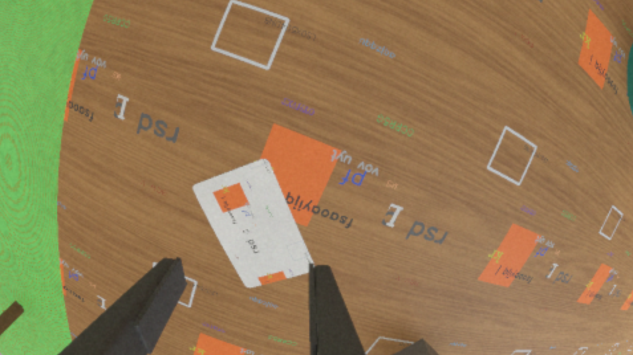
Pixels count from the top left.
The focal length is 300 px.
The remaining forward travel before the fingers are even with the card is 7.8 cm.
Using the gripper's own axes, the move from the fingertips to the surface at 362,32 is 5.7 cm to the right, 10.2 cm up and 7.7 cm forward.
